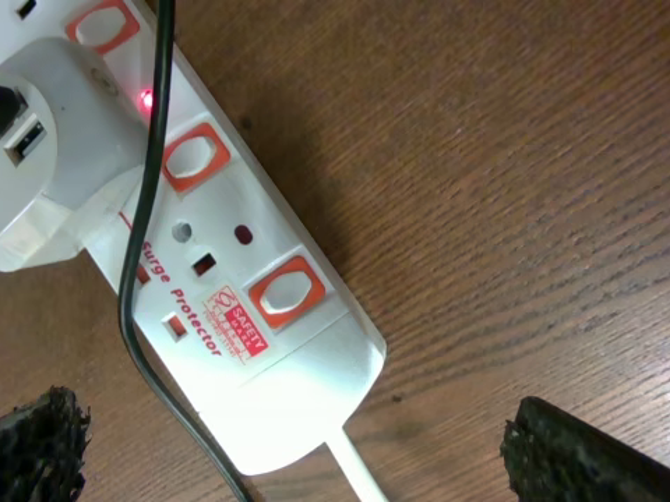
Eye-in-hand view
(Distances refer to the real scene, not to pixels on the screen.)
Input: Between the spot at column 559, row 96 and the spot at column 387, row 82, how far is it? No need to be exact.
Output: 6 cm
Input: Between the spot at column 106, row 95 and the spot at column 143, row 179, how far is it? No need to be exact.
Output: 3 cm
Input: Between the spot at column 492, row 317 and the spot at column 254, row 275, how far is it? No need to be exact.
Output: 9 cm
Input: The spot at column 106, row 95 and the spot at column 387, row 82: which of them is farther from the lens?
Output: Looks like the spot at column 387, row 82.
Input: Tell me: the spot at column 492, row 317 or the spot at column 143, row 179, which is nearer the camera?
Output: The spot at column 143, row 179 is closer to the camera.
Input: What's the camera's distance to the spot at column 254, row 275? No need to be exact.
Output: Roughly 15 cm.
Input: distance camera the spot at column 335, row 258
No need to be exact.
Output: 17 cm or so.
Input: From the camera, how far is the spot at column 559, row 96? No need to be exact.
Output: About 15 cm.
